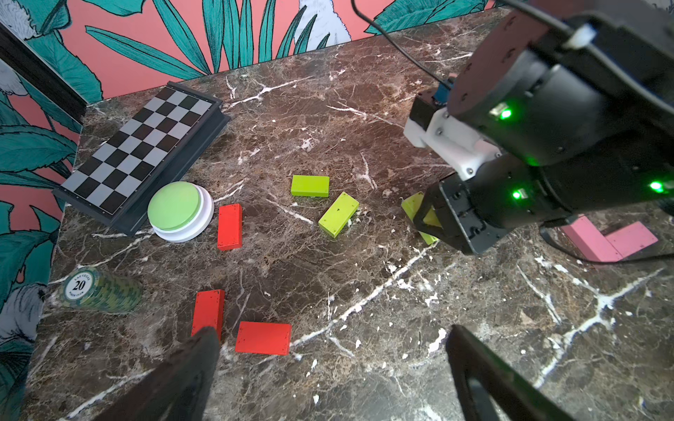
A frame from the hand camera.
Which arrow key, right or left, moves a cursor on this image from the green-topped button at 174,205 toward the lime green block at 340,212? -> right
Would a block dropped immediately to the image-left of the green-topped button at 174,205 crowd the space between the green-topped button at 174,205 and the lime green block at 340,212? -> no
